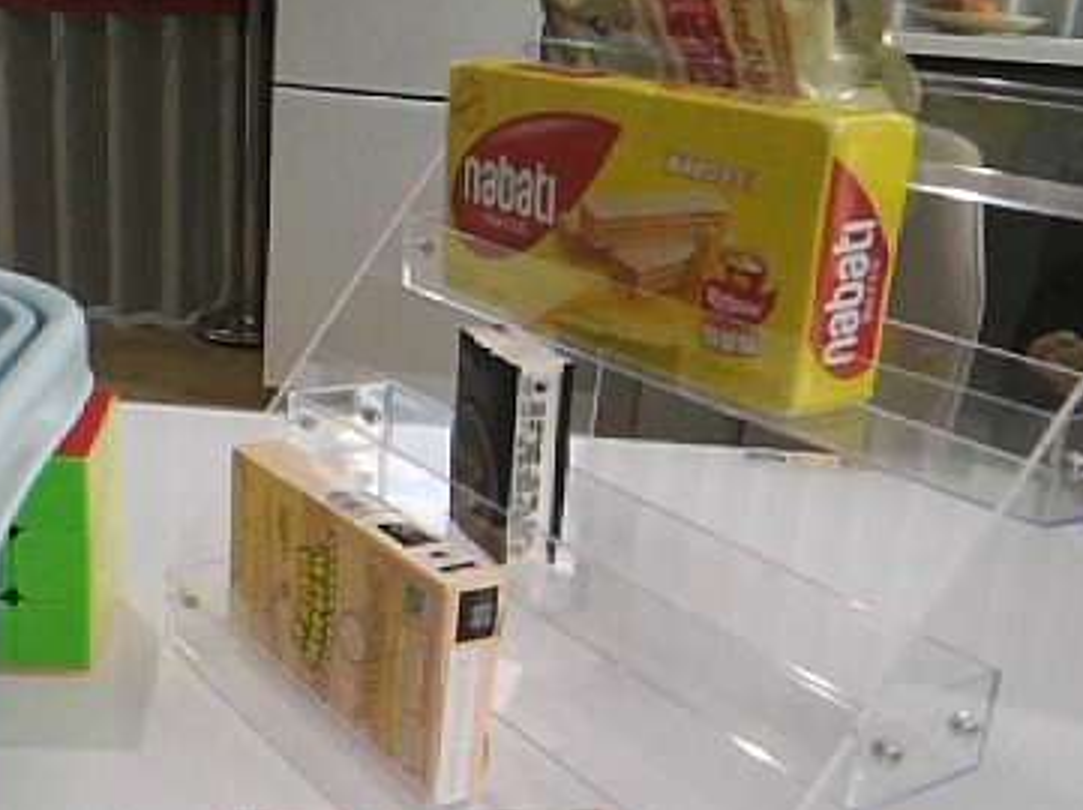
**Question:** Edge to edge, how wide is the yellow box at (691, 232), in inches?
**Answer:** Approximately 3.7 inches.

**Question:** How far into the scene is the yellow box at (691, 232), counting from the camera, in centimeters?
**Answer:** 48.3 centimeters, roughly.

